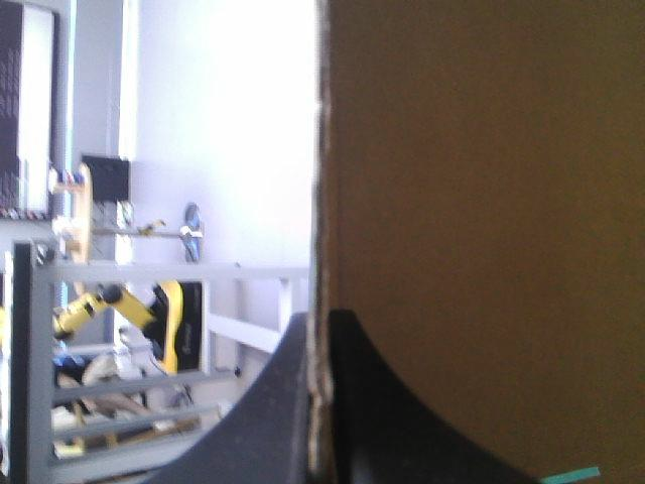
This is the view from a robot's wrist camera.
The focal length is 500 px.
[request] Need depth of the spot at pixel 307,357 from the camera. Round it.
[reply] Approx. 9 cm
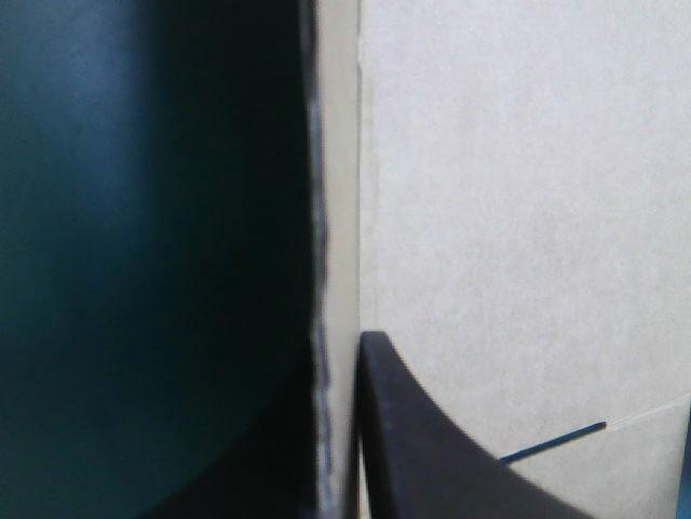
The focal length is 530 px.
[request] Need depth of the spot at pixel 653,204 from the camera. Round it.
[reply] Approx. 22 cm
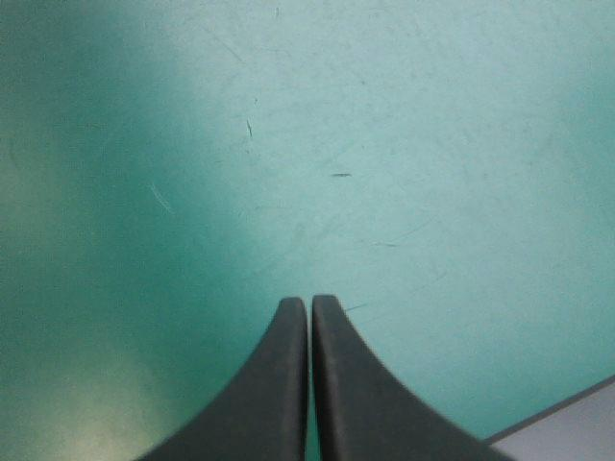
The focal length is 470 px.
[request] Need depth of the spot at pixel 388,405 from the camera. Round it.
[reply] Approx. 7 cm
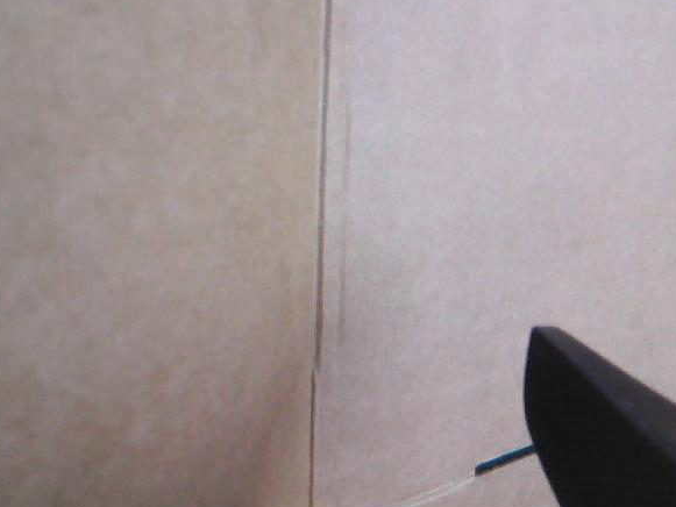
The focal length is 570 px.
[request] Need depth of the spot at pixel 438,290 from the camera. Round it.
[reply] Approx. 17 cm
